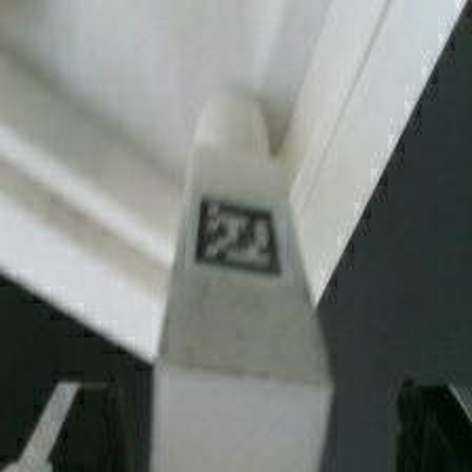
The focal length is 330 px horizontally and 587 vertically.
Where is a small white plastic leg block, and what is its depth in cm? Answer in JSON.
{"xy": [245, 380], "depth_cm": 5.8}
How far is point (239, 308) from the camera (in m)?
0.067
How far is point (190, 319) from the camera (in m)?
0.063
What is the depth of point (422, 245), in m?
0.170
